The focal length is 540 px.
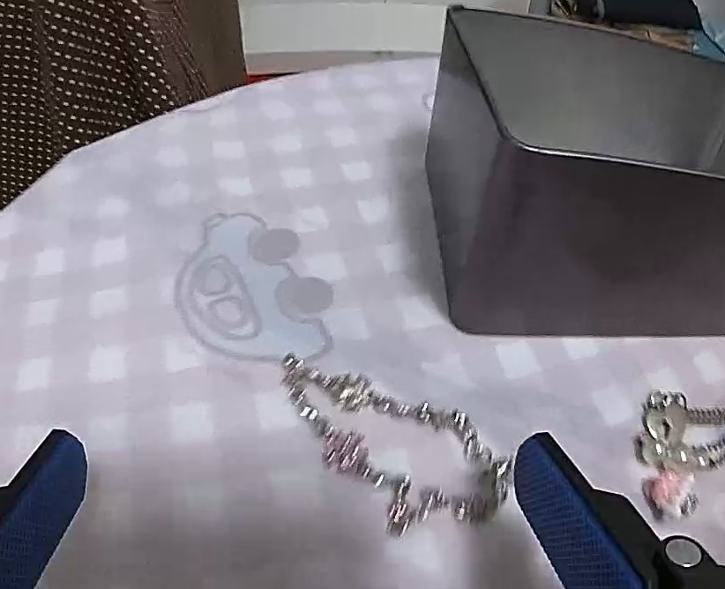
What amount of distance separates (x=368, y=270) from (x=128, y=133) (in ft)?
0.428

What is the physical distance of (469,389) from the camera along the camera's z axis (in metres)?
0.152

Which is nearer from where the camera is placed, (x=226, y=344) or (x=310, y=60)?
(x=226, y=344)

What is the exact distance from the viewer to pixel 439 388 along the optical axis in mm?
151

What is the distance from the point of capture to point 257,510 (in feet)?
0.407

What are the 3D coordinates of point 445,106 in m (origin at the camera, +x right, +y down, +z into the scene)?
(0.029, -0.064, 0.176)

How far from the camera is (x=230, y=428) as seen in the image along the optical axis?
5.44 inches

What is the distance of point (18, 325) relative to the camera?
5.95 inches

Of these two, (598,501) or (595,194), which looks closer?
(598,501)

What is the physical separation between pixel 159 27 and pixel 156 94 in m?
0.071

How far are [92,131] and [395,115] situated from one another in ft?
1.283

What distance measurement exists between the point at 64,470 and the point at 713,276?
7.19 inches

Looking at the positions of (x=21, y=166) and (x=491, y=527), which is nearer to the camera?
(x=491, y=527)

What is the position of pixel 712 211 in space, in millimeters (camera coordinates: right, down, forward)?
(96, -22, 124)

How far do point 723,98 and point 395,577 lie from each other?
22.7cm

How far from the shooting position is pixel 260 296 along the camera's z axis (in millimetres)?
167

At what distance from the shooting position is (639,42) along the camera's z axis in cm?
17.6

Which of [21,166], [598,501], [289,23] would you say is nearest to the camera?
[598,501]

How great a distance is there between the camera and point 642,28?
3.152 ft

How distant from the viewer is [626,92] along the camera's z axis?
0.635ft

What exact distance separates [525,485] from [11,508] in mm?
102

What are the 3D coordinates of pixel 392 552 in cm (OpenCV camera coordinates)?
(0.9, 6.2, 12.0)

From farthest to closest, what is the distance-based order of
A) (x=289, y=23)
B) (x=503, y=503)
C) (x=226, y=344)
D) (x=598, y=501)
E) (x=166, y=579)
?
(x=289, y=23) → (x=226, y=344) → (x=503, y=503) → (x=166, y=579) → (x=598, y=501)
